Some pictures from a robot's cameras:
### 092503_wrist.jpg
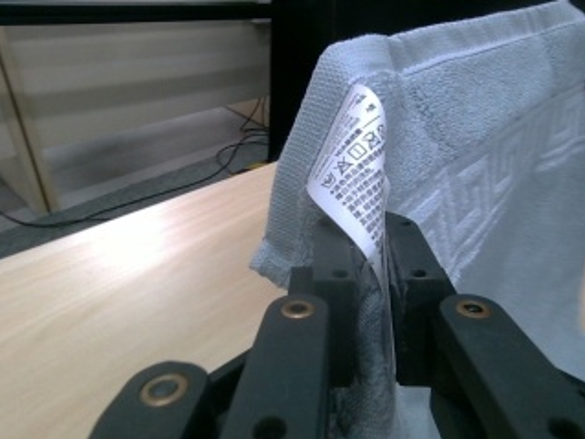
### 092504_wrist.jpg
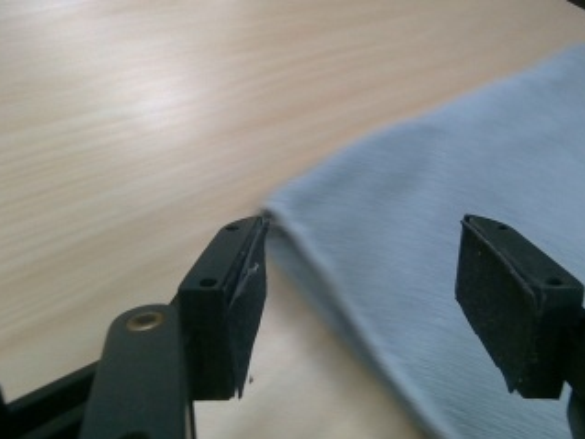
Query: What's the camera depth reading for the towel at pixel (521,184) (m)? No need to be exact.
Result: Somewhere near 0.3 m.
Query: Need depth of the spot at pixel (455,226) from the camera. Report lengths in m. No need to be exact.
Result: Estimated at 0.2 m.
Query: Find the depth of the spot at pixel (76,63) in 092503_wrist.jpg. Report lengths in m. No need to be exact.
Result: Looks like 1.3 m.
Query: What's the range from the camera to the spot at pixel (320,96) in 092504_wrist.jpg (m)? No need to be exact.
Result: Roughly 0.3 m from the viewpoint.
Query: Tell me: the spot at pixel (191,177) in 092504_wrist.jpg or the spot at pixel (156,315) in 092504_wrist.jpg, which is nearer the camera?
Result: Closer: the spot at pixel (156,315) in 092504_wrist.jpg
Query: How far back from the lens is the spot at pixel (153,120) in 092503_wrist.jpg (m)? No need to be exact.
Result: About 1.6 m from the camera.
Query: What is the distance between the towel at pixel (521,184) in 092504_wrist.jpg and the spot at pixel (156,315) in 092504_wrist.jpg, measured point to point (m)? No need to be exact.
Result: About 0.3 m apart.
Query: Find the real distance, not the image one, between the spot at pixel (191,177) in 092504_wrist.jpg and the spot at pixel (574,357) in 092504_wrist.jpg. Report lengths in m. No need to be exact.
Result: Looks like 0.2 m.
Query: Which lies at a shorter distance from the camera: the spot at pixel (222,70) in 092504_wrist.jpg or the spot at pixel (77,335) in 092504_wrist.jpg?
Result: The closer one is the spot at pixel (77,335) in 092504_wrist.jpg.
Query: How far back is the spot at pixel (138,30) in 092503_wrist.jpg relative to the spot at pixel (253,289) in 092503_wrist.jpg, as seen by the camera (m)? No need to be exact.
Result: Depth difference is 1.0 m.
